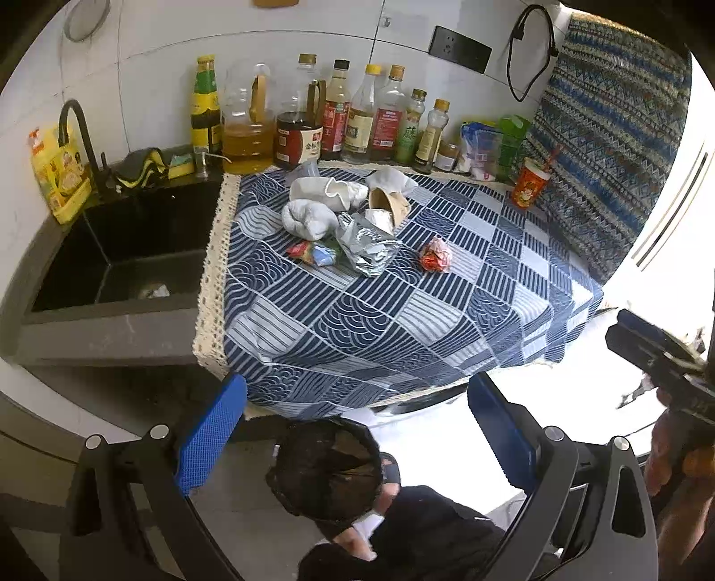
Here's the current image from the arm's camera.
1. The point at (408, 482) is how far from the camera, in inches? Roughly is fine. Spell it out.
Thirty-eight inches.
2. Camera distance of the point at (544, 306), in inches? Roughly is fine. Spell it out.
Seventeen inches.
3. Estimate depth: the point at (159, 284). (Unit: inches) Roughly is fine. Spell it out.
Twenty-one inches.
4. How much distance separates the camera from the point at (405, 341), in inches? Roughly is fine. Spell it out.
Fourteen inches.
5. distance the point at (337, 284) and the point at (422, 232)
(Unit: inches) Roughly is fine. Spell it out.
Eight inches.
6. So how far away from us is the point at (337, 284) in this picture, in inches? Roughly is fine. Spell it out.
Fifteen inches.
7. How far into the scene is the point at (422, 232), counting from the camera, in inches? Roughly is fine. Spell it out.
Nineteen inches.
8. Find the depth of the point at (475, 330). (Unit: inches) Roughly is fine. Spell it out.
Fifteen inches.
